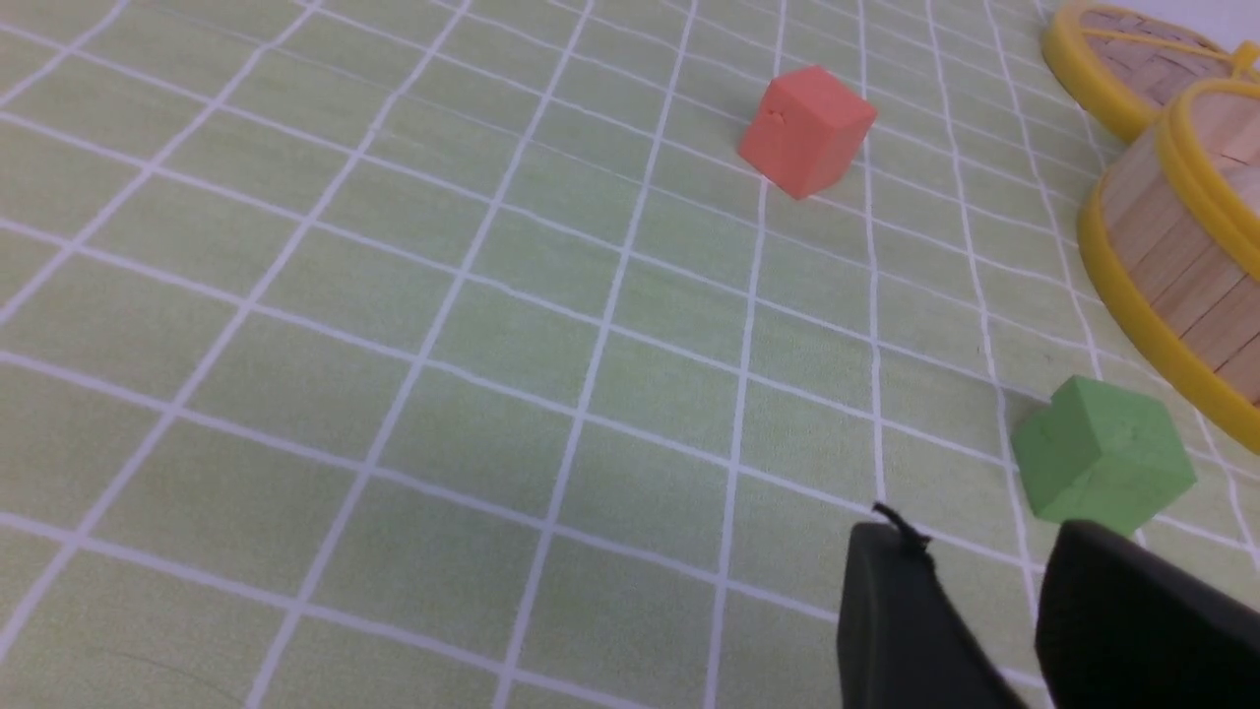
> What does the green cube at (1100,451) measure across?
~55 millimeters
